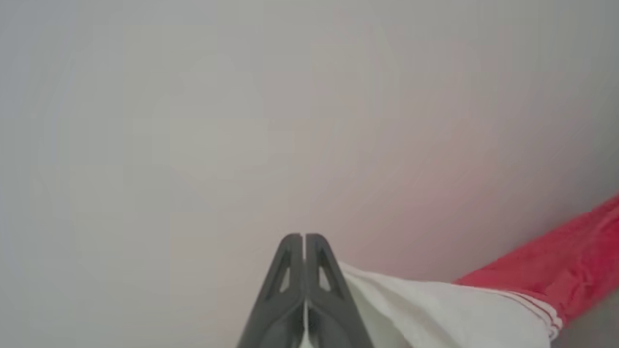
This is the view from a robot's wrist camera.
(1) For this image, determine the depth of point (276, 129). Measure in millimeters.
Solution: 222 millimeters
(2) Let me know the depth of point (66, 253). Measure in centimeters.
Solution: 22 centimeters
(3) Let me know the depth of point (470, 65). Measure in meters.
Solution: 0.25 meters
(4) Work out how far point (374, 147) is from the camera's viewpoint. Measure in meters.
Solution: 0.25 meters
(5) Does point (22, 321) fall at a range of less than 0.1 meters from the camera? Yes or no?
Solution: no
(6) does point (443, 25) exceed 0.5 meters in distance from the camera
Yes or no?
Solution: no
